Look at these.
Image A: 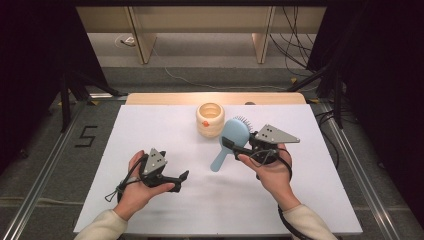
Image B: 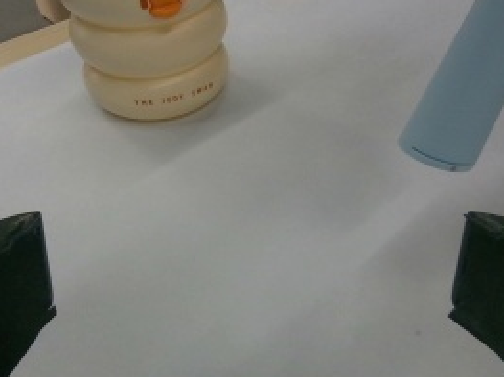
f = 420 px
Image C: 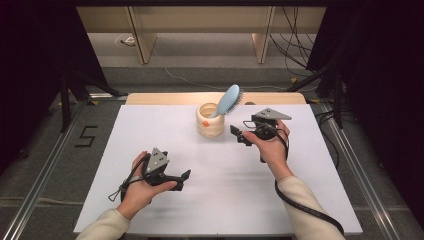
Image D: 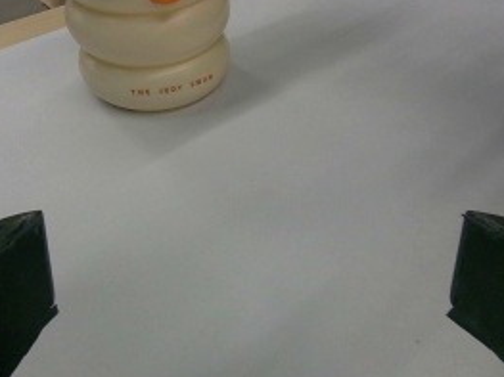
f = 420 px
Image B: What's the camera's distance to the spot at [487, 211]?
Looking through the camera, the spot at [487, 211] is about 0.236 metres away.

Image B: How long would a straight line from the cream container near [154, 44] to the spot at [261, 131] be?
Measured in 3D, the distance from the cream container near [154, 44] to the spot at [261, 131] is 0.088 metres.

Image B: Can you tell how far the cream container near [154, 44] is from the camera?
In camera coordinates, the cream container near [154, 44] has a depth of 0.239 metres.

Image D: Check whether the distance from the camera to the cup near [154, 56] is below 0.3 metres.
Yes.

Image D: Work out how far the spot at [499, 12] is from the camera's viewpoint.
From the lens, the spot at [499, 12] is about 0.406 metres away.

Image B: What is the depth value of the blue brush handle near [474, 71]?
The blue brush handle near [474, 71] is at a depth of 0.166 metres.

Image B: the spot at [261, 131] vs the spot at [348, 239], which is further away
For the spot at [261, 131] versus the spot at [348, 239], the deeper object is the spot at [261, 131].

